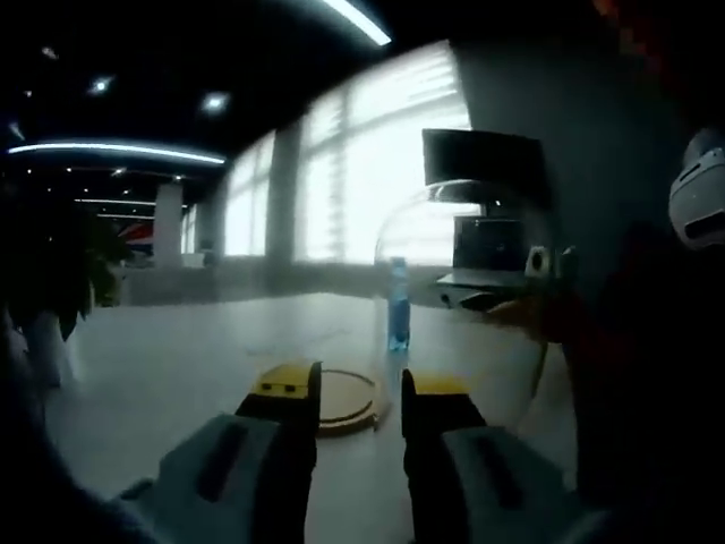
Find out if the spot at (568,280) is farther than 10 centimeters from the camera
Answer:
yes
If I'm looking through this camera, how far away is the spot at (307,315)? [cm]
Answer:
Somewhere near 86.3 centimeters.
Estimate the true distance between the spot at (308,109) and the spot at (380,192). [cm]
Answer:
Around 176.0 centimeters, point to point.
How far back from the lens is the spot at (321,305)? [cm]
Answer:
Around 108.4 centimeters.
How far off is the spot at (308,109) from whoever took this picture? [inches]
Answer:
Somewhere near 99.0 inches.
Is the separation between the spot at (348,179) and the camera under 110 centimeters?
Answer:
no
